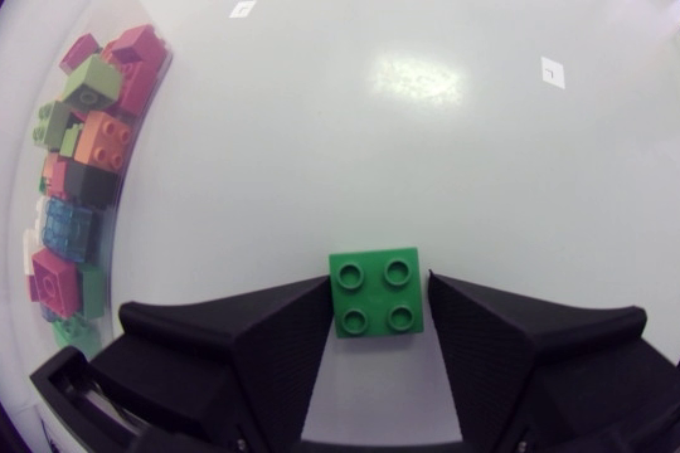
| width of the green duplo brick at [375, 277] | 3.1 cm. |
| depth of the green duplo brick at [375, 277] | 9.9 cm. |
